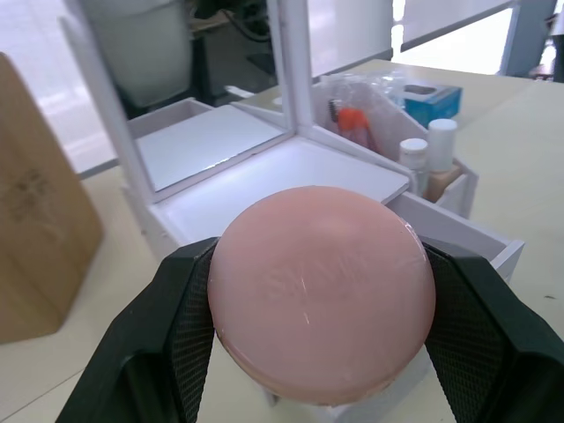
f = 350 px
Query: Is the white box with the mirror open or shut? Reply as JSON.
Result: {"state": "open"}
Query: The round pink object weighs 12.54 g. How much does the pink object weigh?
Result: The round pink object weighs 12.54 g.
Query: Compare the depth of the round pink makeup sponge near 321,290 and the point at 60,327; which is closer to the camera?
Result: round pink makeup sponge near 321,290
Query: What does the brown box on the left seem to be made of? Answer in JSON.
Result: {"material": "cardboard"}
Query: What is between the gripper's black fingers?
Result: A round pink object
